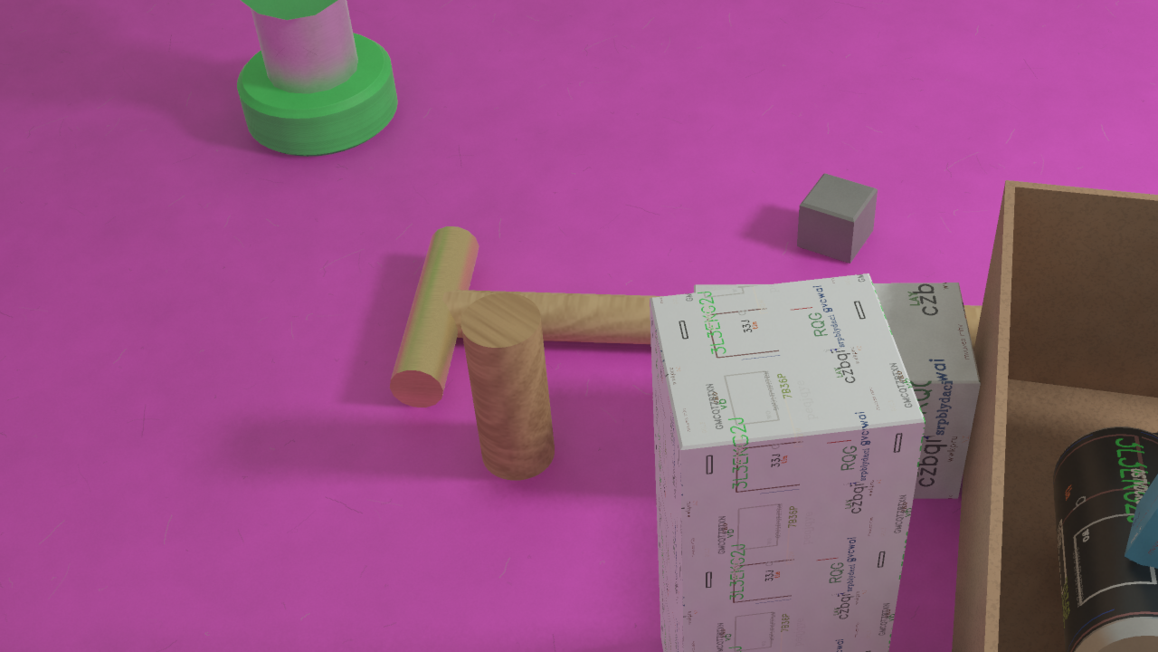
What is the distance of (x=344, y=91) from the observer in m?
0.852

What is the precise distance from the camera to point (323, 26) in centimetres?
82.8

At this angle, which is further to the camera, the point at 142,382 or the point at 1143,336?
the point at 142,382

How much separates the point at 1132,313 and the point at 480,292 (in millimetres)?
316

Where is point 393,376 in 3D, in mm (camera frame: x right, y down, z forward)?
(-91, 25, 691)

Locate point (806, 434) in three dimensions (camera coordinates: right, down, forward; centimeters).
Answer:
(6.7, 3.2, 41.6)

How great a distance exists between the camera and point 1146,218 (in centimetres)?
60.9

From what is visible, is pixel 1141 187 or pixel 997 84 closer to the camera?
pixel 1141 187

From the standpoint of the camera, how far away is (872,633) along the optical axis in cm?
49.0

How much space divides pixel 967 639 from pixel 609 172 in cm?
40.1

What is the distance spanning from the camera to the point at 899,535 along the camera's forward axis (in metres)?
0.454

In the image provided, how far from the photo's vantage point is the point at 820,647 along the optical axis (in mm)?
493

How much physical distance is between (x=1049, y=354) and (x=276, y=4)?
458 mm

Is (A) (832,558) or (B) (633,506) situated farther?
(B) (633,506)

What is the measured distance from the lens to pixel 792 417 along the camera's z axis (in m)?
0.420

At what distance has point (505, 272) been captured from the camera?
0.776 metres

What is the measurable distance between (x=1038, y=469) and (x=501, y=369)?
252 mm
